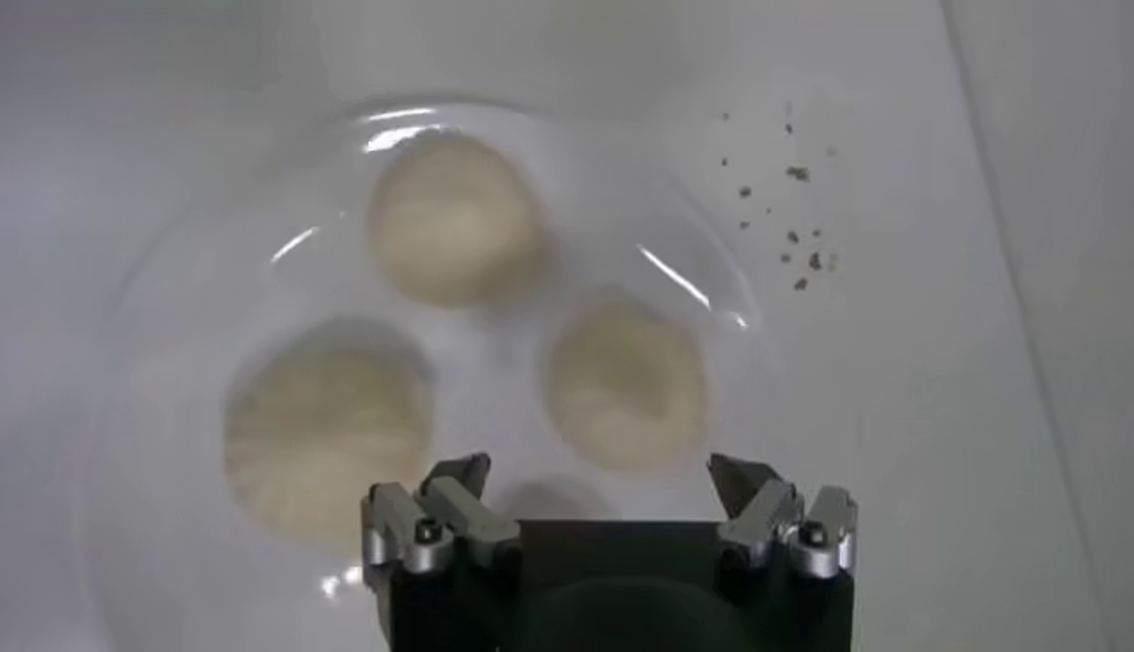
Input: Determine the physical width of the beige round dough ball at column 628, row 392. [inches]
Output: 3.3 inches
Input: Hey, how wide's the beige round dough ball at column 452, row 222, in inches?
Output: 3.3 inches
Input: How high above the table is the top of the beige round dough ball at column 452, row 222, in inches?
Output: 0.9 inches
